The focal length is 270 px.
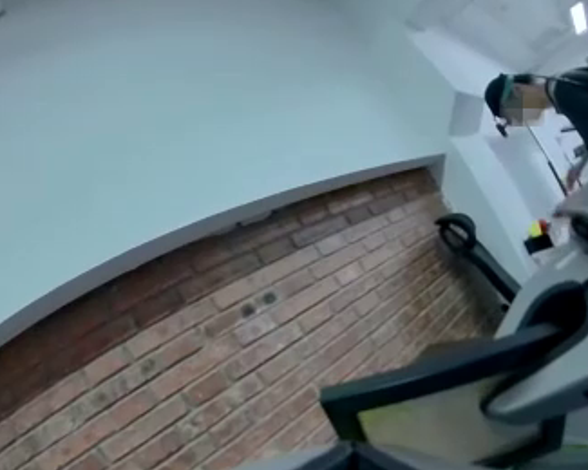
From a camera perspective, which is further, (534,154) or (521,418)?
(534,154)

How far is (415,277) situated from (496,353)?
94.4 centimetres

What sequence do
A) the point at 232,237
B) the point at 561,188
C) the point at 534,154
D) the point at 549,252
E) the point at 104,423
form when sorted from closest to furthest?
the point at 104,423 < the point at 232,237 < the point at 549,252 < the point at 561,188 < the point at 534,154

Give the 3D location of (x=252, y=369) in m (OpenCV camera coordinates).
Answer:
(-0.117, 0.340, 0.649)

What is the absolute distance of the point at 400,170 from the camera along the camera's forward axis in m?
1.130

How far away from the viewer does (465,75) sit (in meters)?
1.268

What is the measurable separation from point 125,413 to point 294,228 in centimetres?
68.8

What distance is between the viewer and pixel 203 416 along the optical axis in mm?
559

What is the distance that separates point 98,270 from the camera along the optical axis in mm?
545

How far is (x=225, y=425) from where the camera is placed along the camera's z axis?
22.10 inches

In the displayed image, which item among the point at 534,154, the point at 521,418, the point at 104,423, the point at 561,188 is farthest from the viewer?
the point at 534,154

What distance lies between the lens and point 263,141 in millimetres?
820

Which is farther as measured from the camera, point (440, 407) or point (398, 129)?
point (398, 129)

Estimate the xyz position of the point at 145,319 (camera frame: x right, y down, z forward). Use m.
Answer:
(-0.373, 0.190, 0.630)

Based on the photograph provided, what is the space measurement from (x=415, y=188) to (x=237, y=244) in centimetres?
85.6

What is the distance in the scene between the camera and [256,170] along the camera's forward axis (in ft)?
2.509

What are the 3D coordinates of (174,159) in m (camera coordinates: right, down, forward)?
(-0.298, -0.195, 0.697)

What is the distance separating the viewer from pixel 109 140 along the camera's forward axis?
662 millimetres

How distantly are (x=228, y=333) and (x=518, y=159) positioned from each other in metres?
2.371

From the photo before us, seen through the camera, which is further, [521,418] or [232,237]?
[232,237]

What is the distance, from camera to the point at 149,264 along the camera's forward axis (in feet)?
2.272

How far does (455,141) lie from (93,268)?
1425 millimetres

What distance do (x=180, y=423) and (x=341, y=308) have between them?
554 mm
